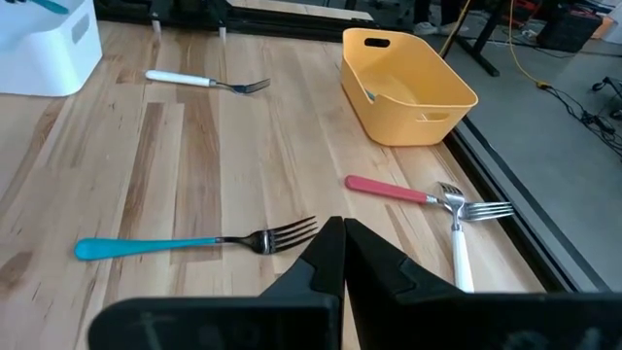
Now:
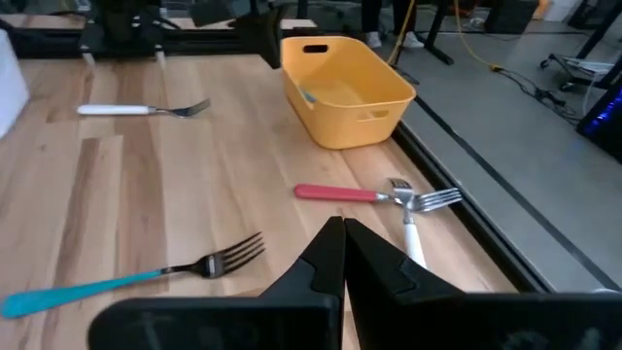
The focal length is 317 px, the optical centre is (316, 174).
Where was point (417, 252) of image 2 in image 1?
[463, 259]
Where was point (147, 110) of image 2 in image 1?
[208, 82]
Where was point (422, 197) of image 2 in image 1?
[472, 206]
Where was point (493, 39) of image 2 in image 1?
[544, 54]
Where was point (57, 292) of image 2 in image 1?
[121, 243]
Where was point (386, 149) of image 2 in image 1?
[436, 152]
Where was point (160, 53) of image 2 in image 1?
[223, 29]
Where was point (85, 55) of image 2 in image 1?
[153, 23]
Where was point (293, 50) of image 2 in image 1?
[355, 41]
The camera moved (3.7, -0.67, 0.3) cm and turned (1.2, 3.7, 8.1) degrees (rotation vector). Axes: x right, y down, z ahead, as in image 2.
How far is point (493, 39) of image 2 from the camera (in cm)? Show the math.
Match in image 1: (544, 54)
Lens distortion: small
With the camera's turn undone = (544, 54) rotated by (-1.2, -3.7, -8.1) degrees = (495, 38)
Shift in x = 495 − 493 = 2 px, too small to triangulate
Depth ≈ 369.1 cm
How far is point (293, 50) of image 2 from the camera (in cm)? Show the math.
Match in image 1: (355, 41)
Lens distortion: small
With the camera's turn undone = (355, 41) rotated by (-1.2, -3.7, -8.1) degrees = (316, 47)
Shift in x = 316 − 293 = 23 px
Pixels from centre = 316 − 316 = 0 px
Depth = (focal length × move right − pixels from centre × move ahead) / shift = (317 × 3.7 − 0 × 0.3) / 23 = (1172.9 − 0) / 23 = 1172.9 / 23 = 51.0 cm
